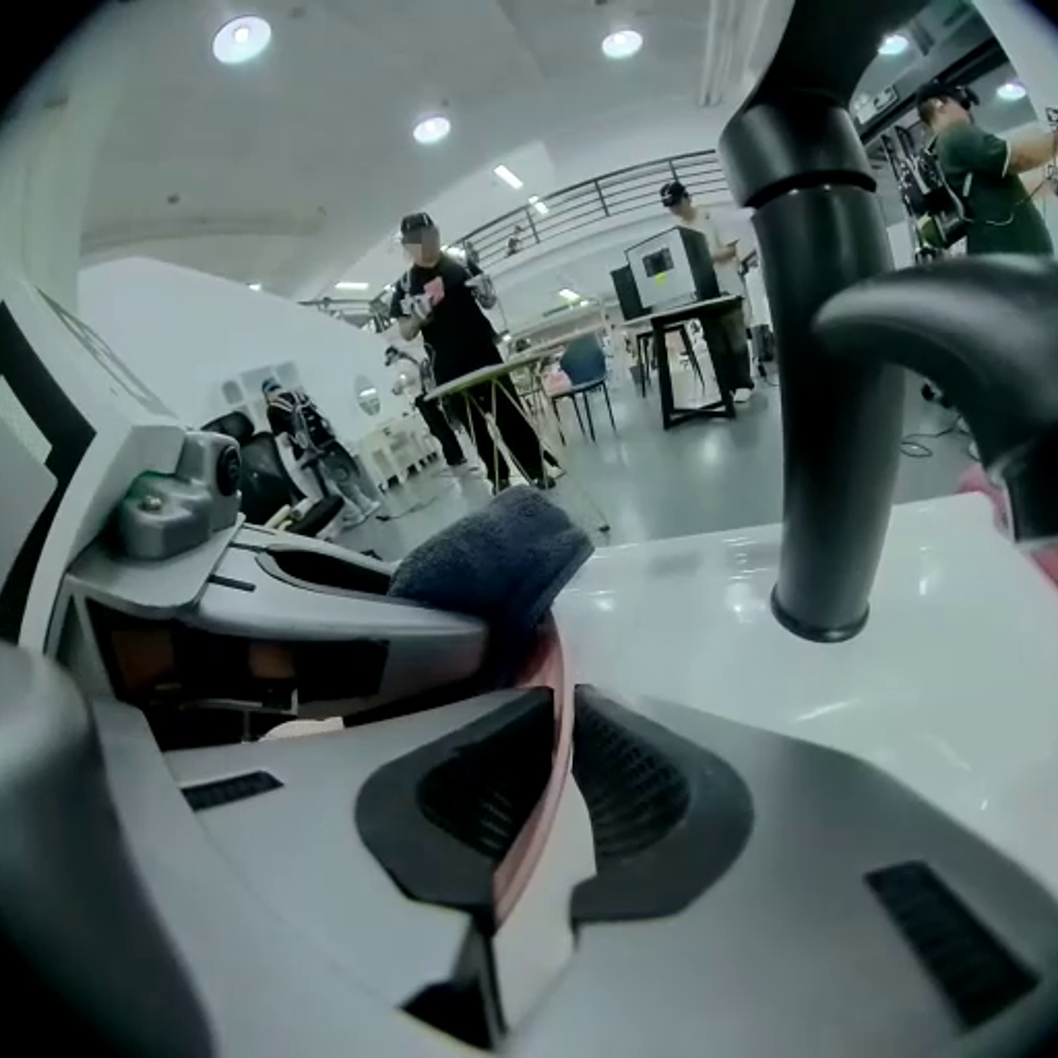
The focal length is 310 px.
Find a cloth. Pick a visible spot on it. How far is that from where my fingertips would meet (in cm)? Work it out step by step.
Where the fingertips would meet: at (543, 682), depth: about 10.7 cm
Cloth: at (494, 554), depth: about 12.3 cm
Ahead = object depth - fingertip depth = 12.3 - 10.7 = 1.6 cm
Right of the fingertips: about -2.0 cm
Down from the fingertips: about -4.5 cm
Total distance = sqrt(ahead^2 + right^2 + down^2) = sqrt(1.6^2 + (-2.0)^2 + (-4.5)^2) = 5.2 cm
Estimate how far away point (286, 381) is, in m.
2.375
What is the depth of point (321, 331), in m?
2.698
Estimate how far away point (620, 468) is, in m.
1.670
